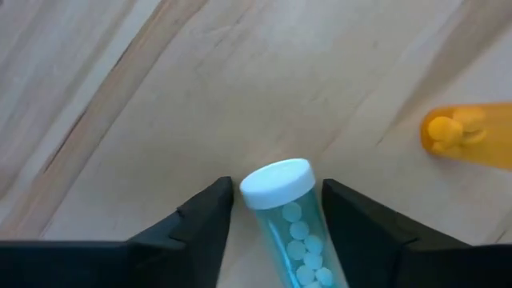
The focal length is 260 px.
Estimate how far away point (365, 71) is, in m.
0.11
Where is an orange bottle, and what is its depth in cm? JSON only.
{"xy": [466, 130], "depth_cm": 9.3}
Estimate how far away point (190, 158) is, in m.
0.11
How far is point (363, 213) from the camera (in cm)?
7.5
